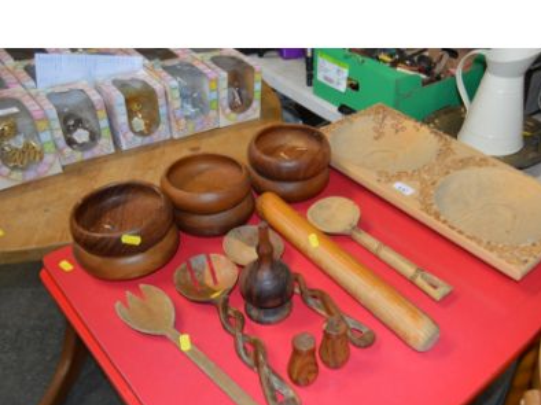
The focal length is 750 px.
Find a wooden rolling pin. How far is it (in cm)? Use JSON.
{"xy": [350, 275], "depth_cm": 109.5}
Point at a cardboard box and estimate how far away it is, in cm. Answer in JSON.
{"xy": [383, 84], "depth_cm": 160.2}
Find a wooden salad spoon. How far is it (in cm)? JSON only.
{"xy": [348, 225], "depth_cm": 120.8}
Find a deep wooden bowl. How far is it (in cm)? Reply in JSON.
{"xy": [129, 261], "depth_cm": 109.0}
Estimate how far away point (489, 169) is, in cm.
128.6
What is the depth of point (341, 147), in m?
1.374
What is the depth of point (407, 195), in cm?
124.8
